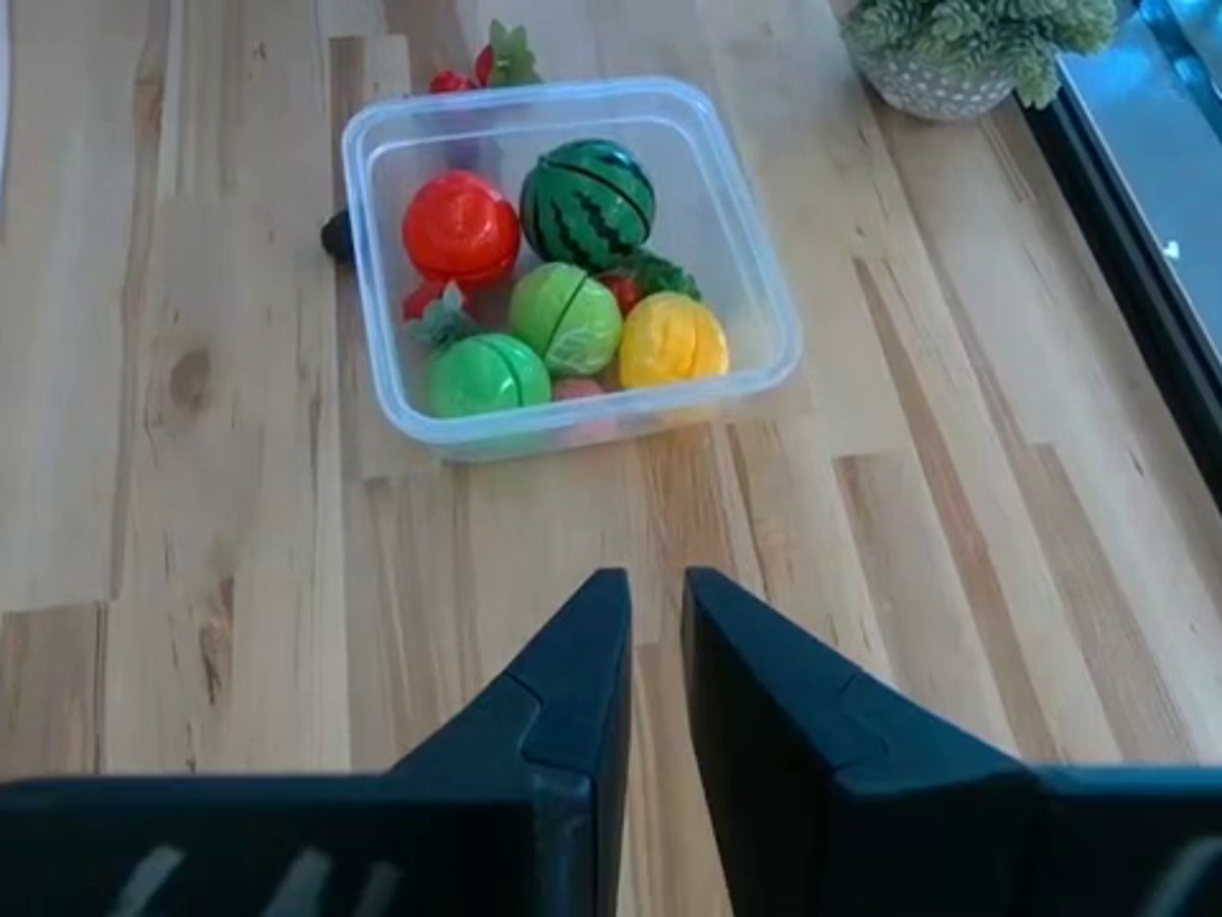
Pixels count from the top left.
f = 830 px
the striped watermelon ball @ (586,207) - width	2.5 in.
